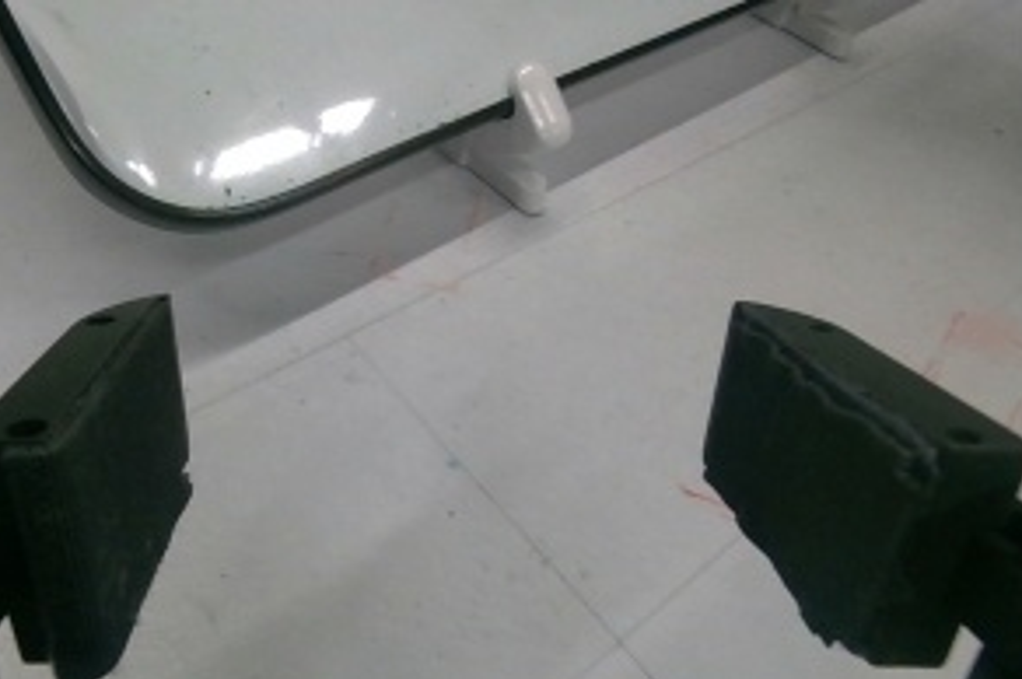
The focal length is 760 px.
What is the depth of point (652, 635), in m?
0.152
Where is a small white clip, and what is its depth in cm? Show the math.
Location: (498, 148)
Edge pixels: (487, 185), (564, 103)
Size in the image = √((564 - 487)² + (185 - 103)²) = 112 px
True size ≈ 3.2 cm
Depth = focal length × true size / size in the image = 760 × 3.2 / 112 = 21.7 cm
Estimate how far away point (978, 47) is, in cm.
31.5
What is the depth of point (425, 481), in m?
0.166
